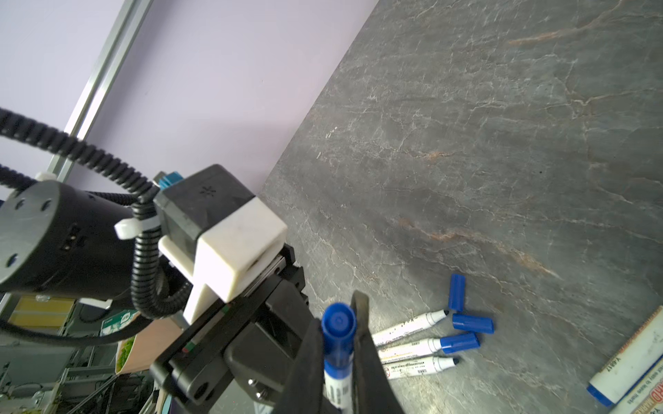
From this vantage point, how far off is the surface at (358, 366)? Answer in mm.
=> 68 millimetres.
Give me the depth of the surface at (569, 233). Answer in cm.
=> 20.9 centimetres.
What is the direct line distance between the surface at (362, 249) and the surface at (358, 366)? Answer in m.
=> 0.292 metres.
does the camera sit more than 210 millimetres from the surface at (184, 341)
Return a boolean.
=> False
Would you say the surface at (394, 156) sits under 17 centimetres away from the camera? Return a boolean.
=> False
